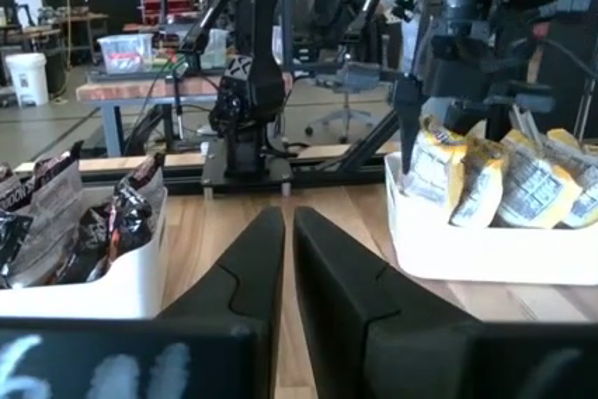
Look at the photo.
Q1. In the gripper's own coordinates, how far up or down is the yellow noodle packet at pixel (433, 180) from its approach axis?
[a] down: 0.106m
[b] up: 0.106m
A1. a

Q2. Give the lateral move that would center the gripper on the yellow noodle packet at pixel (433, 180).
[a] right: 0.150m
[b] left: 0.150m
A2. a

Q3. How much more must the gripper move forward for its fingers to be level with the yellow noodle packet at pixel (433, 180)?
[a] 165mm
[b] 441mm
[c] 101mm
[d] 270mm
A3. d

